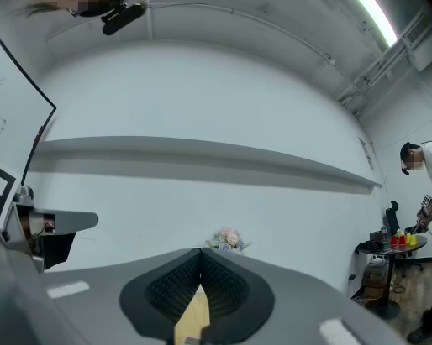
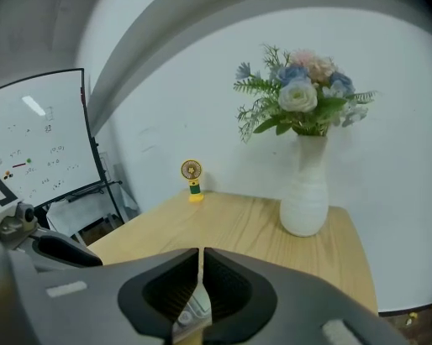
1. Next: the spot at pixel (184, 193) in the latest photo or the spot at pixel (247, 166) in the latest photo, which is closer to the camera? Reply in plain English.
The closer one is the spot at pixel (247, 166) in the latest photo.
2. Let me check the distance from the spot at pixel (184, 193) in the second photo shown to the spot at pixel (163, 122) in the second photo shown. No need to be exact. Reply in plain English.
~345mm
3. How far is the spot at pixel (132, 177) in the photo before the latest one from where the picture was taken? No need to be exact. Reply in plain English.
Maybe 603mm.
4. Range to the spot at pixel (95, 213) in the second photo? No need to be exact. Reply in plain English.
Looks like 691mm.
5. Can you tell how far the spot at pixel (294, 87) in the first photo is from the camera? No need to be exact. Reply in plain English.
It's about 1215mm away.
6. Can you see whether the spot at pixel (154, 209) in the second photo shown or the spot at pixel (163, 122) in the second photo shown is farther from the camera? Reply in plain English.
The spot at pixel (163, 122) in the second photo shown is more distant.
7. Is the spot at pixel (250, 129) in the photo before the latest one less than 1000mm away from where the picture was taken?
Yes.
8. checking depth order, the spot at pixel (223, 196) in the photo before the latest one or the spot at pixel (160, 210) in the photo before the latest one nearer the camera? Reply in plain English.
The spot at pixel (160, 210) in the photo before the latest one sits closer.
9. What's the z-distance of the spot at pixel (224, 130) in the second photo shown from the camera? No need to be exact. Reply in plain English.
Close to 418mm.
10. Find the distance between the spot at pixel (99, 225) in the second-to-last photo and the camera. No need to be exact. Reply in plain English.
I'd estimate 461mm.
